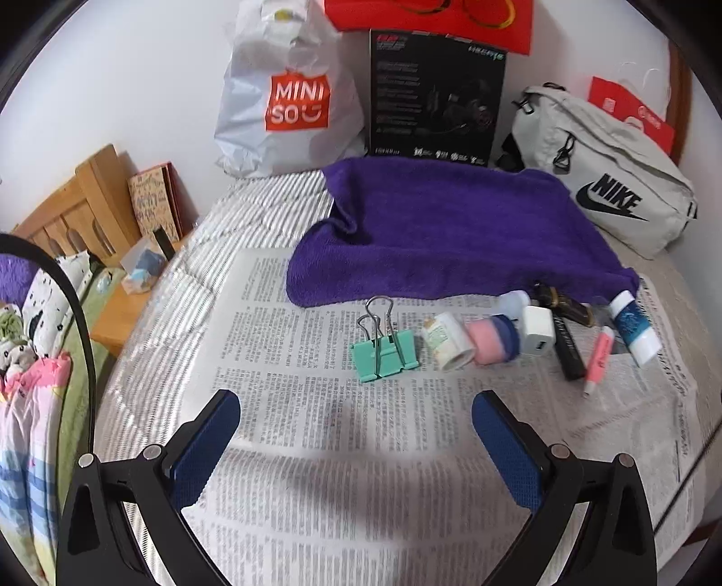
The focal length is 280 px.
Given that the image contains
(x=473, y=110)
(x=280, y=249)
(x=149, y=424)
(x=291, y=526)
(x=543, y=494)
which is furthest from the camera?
(x=473, y=110)

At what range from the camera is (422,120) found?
352 millimetres

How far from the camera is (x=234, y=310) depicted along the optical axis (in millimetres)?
219

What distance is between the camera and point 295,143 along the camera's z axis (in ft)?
1.084

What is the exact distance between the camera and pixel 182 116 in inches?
16.08

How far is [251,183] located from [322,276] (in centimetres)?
28.2

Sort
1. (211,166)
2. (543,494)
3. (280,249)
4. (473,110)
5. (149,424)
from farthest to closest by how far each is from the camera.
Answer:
(211,166), (473,110), (280,249), (149,424), (543,494)

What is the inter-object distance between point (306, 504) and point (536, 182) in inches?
18.12

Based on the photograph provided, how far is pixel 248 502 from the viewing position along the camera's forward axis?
12.5 cm

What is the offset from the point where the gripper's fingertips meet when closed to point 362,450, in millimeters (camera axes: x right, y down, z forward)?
(3, 46, 18)

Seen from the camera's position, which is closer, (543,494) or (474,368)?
(543,494)

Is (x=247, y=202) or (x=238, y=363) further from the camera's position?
(x=247, y=202)

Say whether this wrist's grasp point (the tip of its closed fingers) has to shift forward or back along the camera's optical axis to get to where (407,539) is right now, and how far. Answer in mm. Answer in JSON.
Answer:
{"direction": "back", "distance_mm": 20}

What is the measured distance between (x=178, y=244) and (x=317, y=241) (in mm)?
583

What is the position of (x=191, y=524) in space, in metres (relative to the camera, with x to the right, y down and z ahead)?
(-0.104, 0.132, 0.112)

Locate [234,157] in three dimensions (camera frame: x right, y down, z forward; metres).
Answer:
(-0.192, -0.244, 0.355)

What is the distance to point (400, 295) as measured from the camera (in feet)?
0.731

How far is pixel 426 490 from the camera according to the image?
128 millimetres

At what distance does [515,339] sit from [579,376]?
0.070 m

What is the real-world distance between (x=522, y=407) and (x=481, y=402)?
0.296 feet

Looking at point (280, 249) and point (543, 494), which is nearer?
point (543, 494)

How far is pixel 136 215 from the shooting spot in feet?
1.798

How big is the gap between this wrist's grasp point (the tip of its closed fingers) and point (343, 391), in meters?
0.048

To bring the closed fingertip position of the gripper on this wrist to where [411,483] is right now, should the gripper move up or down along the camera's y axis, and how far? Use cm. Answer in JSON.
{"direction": "down", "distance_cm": 6.0}

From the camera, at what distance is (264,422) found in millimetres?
161

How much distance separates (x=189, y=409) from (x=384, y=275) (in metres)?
0.180

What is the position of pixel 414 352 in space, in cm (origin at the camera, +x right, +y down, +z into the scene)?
(4.1, 2.8, 19.4)
